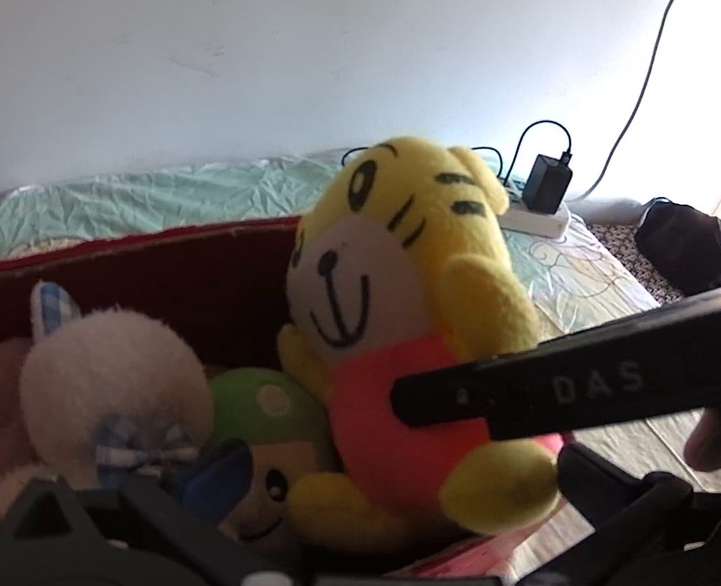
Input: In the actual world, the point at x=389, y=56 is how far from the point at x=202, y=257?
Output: 17.8 inches
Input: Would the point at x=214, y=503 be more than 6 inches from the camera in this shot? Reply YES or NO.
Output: NO
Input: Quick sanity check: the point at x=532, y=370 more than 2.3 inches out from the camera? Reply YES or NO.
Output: YES
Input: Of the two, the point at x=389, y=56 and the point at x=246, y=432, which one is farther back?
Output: The point at x=389, y=56
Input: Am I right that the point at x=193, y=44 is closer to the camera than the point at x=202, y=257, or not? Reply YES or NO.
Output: NO
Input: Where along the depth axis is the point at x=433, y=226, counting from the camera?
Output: 6.7 inches
